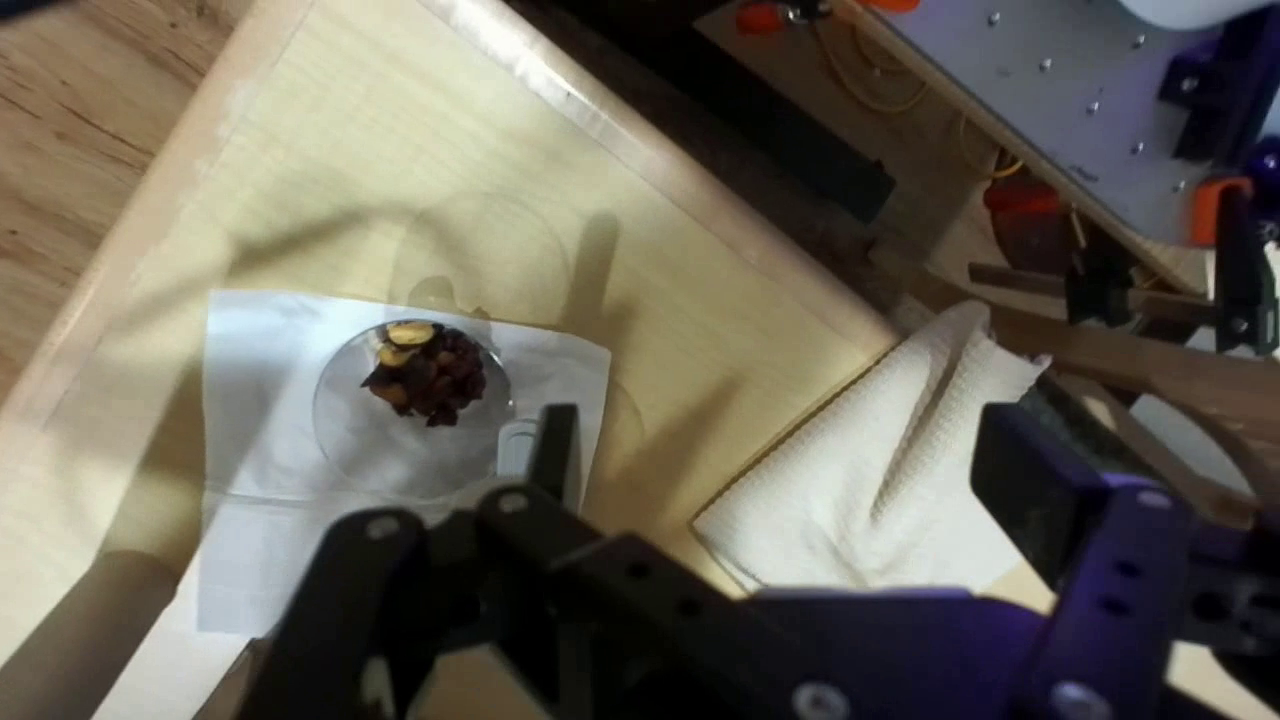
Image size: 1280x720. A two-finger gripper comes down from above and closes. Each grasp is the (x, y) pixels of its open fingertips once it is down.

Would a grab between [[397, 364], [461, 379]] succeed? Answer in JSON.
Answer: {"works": false, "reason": "too_narrow"}

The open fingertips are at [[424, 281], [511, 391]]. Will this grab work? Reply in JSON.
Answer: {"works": false, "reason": "slips"}

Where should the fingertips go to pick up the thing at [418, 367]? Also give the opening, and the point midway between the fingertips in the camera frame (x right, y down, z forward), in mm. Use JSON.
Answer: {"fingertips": [[350, 353], [503, 389]], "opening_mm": 80, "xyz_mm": [-114, 5, 388]}

